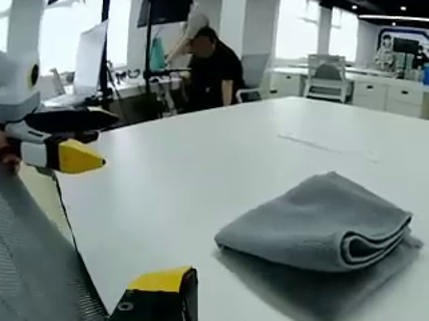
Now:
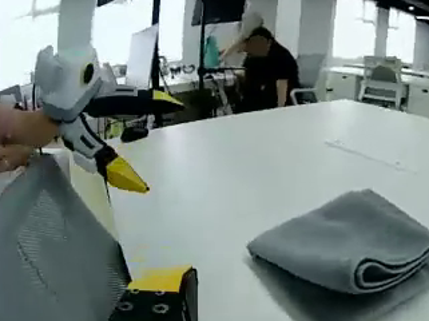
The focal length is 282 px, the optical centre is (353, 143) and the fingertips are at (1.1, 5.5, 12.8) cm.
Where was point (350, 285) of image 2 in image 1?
[337, 262]
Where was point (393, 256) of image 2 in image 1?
[373, 230]
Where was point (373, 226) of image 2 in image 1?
[346, 206]
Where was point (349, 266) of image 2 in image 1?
[333, 241]
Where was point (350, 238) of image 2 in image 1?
[325, 219]
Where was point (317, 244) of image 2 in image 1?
[292, 225]
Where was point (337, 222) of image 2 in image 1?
[307, 206]
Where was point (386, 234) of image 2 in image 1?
[363, 211]
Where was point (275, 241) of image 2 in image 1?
[245, 229]
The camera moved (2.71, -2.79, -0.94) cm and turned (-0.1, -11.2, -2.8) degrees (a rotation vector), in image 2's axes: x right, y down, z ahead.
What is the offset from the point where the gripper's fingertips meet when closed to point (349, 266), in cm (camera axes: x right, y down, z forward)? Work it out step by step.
In image 1: (333, 241)
Lens distortion: small
Corrected for the turn = (333, 241) rotated by (0.1, 11.2, 2.8) degrees = (384, 241)
Disparity in x = 384 − 349 = 35 px
Pixels from centre = 384 − 353 = 31 px
Depth = (focal length × move right − pixels from centre × move ahead) ÷ disparity = (282 × 2.71 − 31 × (-0.94)) ÷ 35 = (764.22 − (-29.14)) ÷ 35 = 793.36 ÷ 35 = 22.7 cm
Right of the camera ≈ -0.3 cm
Down from the camera ≈ 10.7 cm
From the fingertips = (right, down, depth) − fingertips = (-0.3, 10.7, 22.7) − (1.1, 5.5, 12.8) = (-1.4, 5.2, 9.9) cm
Between the fingers? no
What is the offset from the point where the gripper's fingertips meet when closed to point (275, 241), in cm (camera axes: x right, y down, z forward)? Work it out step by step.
In image 1: (245, 229)
Lens distortion: too large to triangulate
Estimated depth ≈ 32.2 cm
Right of the camera ≈ -9.5 cm
Down from the camera ≈ 12.0 cm
From the fingertips = (right, down, depth) − fingertips = (-9.5, 12.0, 32.2) − (1.1, 5.5, 12.8) = (-10.6, 6.5, 19.4) cm
Between the fingers? no
